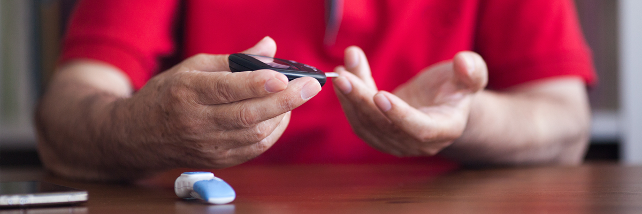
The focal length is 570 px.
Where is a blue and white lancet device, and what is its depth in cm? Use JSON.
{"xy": [203, 188], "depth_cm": 51.1}
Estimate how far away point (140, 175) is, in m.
0.709
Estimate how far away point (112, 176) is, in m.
0.730
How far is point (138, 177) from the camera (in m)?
0.713
